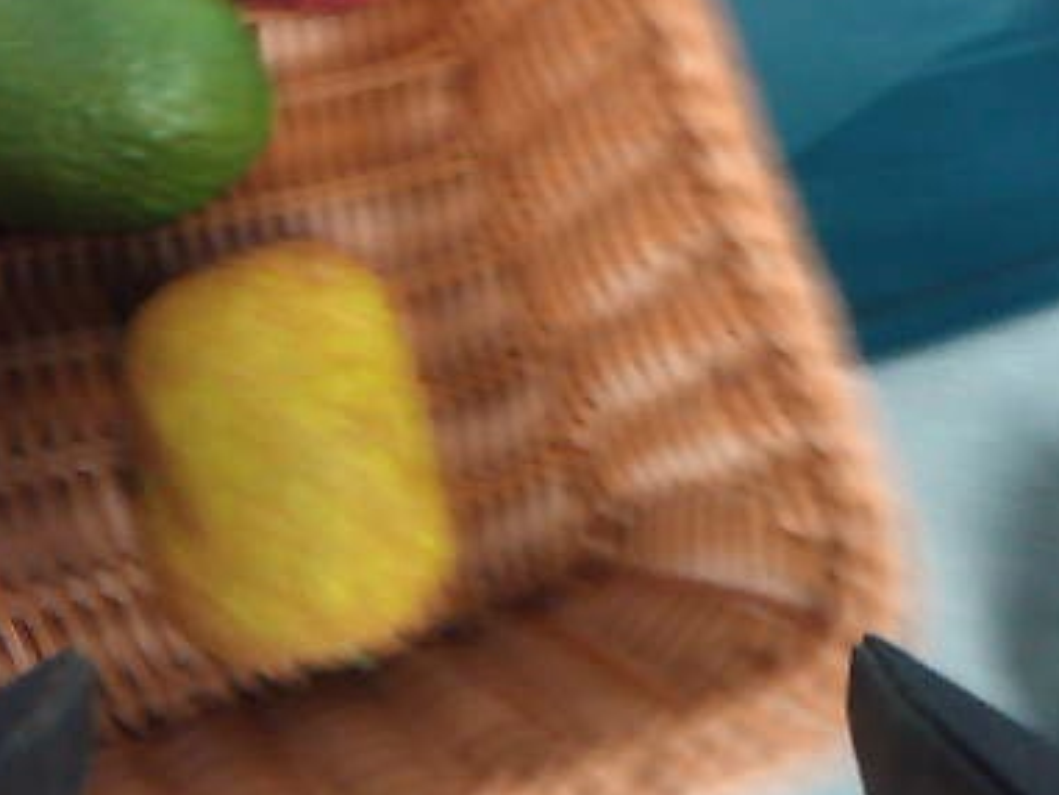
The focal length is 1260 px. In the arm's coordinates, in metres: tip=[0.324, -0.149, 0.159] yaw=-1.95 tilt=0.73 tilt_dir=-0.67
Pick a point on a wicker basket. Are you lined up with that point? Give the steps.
Wicker basket: at (682, 401)
Going straight down, the gripper lands at: (346, 734)
Error right in the image ≈ 0.064 m
Error up in the image ≈ 0.062 m
Image right, in the arm's axes = (cos(yaw), sin(yaw)) = (cos(-1.95), sin(-1.95)) = (-0.370, -0.929)
Image up, in the arm's axes = (-sin(yaw), cos(yaw)) = (0.929, -0.370)
Move = error right × image right + error up × image up = 0.064 × (-0.370, -0.929) + 0.062 × (0.929, -0.370) = (0.034, -0.082) m
Target = tip + move = (0.324, -0.149) + (0.034, -0.082) = (0.358, -0.231) m
Distance to move = √(0.034² + (-0.082)²) = 0.089 m
Lined up (within 0.02 m)? 0.089 ≥ 0.02, so no
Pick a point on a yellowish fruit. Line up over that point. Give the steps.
Yellowish fruit: at (290, 454)
Going straight down, the gripper lands at: (346, 734)
Error right in the image ≈ -0.012 m
Error up in the image ≈ 0.041 m
Image right, in the arm's axes = (cos(yaw), sin(yaw)) = (cos(-1.95), sin(-1.95)) = (-0.370, -0.929)
Image up, in the arm's axes = (-sin(yaw), cos(yaw)) = (0.929, -0.370)
Move = error right × image right + error up × image up = -0.012 × (-0.370, -0.929) + 0.041 × (0.929, -0.370) = (0.043, -0.004) m
Target = tip + move = (0.324, -0.149) + (0.043, -0.004) = (0.367, -0.153) m
Distance to move = √(0.043² + (-0.004)²) = 0.043 m
Lined up before the move (within 0.02 m)? 0.043 ≥ 0.02, so no
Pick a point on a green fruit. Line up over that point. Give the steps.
Green fruit: at (15, 51)
Going straight down, the gripper lands at: (346, 734)
Error right in the image ≈ -0.059 m
Error up in the image ≈ 0.102 m
Image right, in the arm's axes = (cos(yaw), sin(yaw)) = (cos(-1.95), sin(-1.95)) = (-0.370, -0.929)
Image up, in the arm's axes = (-sin(yaw), cos(yaw)) = (0.929, -0.370)
Move = error right × image right + error up × image up = -0.059 × (-0.370, -0.929) + 0.102 × (0.929, -0.370) = (0.117, 0.017) m
Target = tip + move = (0.324, -0.149) + (0.117, 0.017) = (0.441, -0.132) m
Distance to move = √(0.117² + 0.017²) = 0.118 m
Lined up before the move (within 0.02 m)? 0.118 ≥ 0.02, so no
